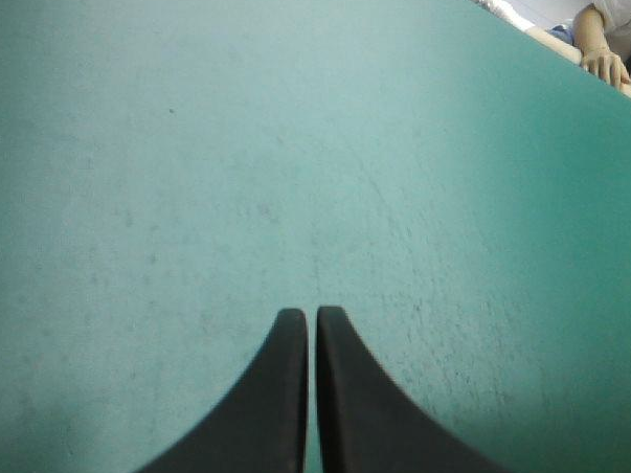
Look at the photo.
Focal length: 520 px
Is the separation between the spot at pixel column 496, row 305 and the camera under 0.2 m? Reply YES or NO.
NO.
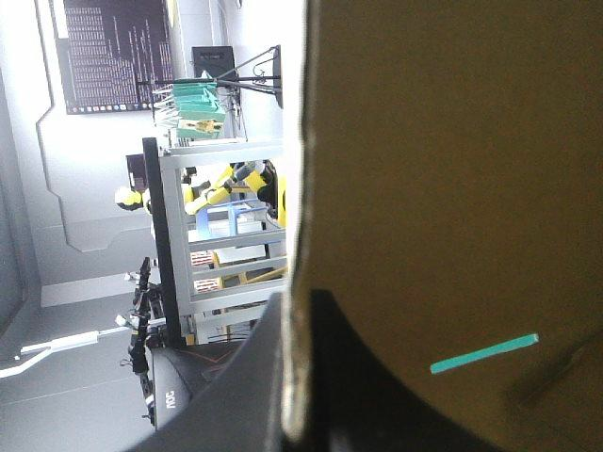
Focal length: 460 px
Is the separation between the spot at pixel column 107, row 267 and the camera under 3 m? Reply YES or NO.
NO.
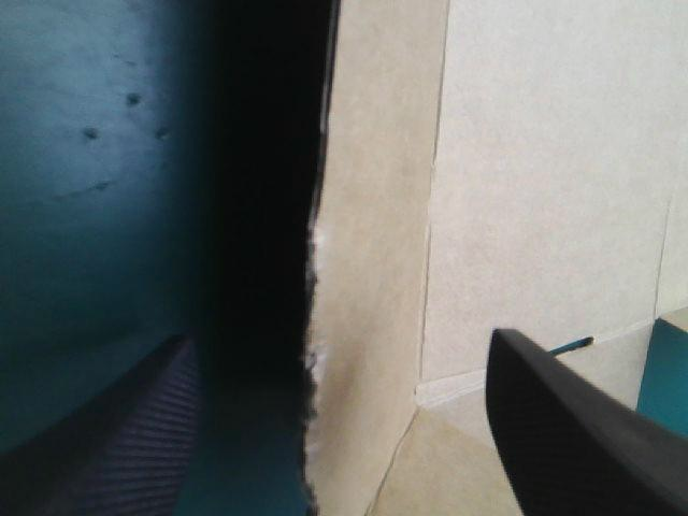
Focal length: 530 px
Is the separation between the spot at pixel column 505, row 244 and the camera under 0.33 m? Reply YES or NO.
YES.
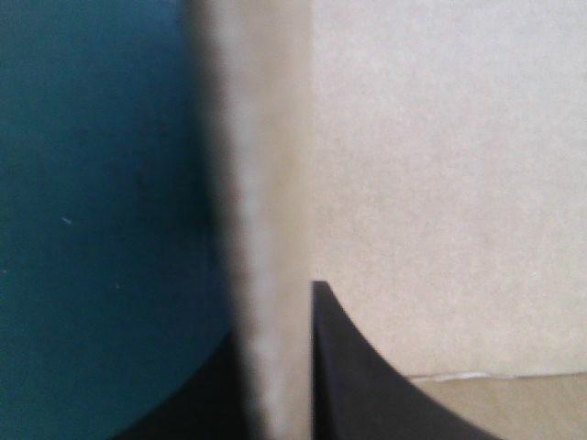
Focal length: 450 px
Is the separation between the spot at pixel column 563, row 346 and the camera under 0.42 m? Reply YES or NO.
YES.
